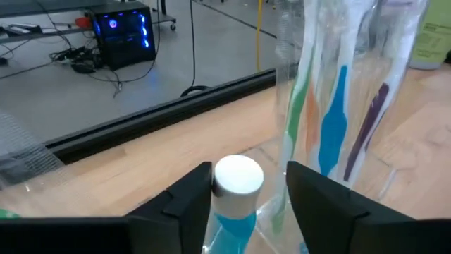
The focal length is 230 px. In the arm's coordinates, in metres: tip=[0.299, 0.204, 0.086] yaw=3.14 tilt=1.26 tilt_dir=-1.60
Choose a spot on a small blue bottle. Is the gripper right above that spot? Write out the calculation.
Small blue bottle: at (238, 172)
Where the gripper would land: (248, 169)
Error right in the image ≈ -0.006 m
Error up in the image ≈ -0.010 m
Image right, in the arm's axes = (cos(yaw), sin(yaw)) = (cos(3.14), sin(3.14)) = (-1.000, 0.002)
Image up, in the arm's axes = (-sin(yaw), cos(yaw)) = (-0.002, -1.000)
Move = error right * image right + error up * image up = -0.006 * (-1.000, 0.002) + (-0.010) * (-0.002, -1.000) = (0.006, 0.010) m
Goal = tip + move = (0.299, 0.204) + (0.006, 0.010) = (0.305, 0.214) m
Length of the move = sqrt(0.006^2 + 0.010^2) = 0.012 m
Lined up (within 0.02 m)? 0.012 < 0.02, so yes
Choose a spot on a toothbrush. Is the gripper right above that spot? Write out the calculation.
Toothbrush: at (334, 124)
Where the gripper would land: (248, 169)
Error right in the image ≈ 0.041 m
Error up in the image ≈ 0.015 m
Image right, in the arm's axes = (cos(yaw), sin(yaw)) = (cos(3.14), sin(3.14)) = (-1.000, 0.002)
Image up, in the arm's axes = (-sin(yaw), cos(yaw)) = (-0.002, -1.000)
Move = error right * image right + error up * image up = 0.041 * (-1.000, 0.002) + 0.015 * (-0.002, -1.000) = (-0.041, -0.015) m
Goal = tip + move = (0.299, 0.204) + (-0.041, -0.015) = (0.258, 0.189) m
Length of the move = sqrt((-0.041)^2 + (-0.015)^2) = 0.044 m
Lined up (within 0.02 m)? 0.044 >= 0.02, so no
